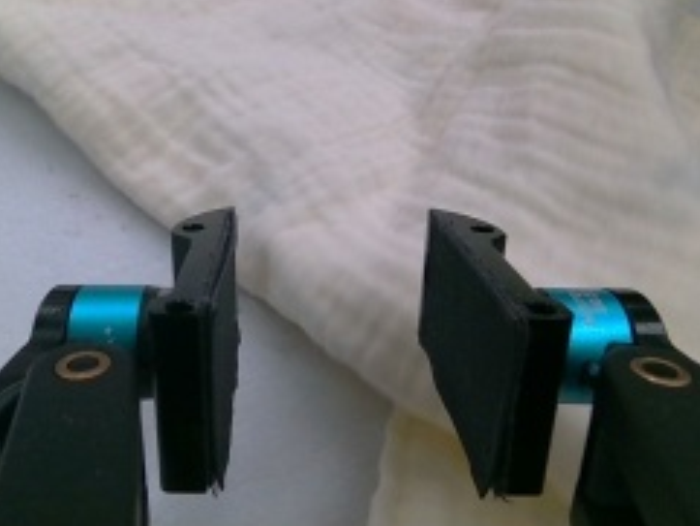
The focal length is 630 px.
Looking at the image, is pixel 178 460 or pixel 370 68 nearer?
pixel 178 460

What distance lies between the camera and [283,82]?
178 mm

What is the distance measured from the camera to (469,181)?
0.15 m

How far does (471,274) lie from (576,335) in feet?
0.05

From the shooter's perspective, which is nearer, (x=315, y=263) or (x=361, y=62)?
(x=315, y=263)

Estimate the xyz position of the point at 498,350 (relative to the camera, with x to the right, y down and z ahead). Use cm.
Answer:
(1.8, 1.0, 7.9)

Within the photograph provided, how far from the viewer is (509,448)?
0.08 metres

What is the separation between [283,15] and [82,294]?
150 millimetres

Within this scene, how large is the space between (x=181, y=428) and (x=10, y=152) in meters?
0.13

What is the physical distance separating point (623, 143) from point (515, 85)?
3.3 centimetres

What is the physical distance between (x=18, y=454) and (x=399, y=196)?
0.10 m

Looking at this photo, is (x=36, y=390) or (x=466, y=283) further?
(x=466, y=283)

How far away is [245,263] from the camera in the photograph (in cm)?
14.2

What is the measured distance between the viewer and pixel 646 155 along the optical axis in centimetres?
14.3

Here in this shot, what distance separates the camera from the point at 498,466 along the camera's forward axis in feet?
0.26

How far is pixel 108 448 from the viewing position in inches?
2.21

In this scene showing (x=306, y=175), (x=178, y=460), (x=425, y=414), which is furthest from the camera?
(x=306, y=175)

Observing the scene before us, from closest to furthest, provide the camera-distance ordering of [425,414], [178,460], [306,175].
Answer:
[178,460] → [425,414] → [306,175]

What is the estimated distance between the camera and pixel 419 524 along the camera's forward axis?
0.13 meters

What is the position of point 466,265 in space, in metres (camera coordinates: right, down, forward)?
(0.016, 0.000, 0.089)

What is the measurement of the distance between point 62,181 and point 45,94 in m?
0.03

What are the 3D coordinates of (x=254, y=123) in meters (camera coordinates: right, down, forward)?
(-0.026, -0.037, 0.164)

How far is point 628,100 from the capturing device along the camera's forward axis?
0.15 meters
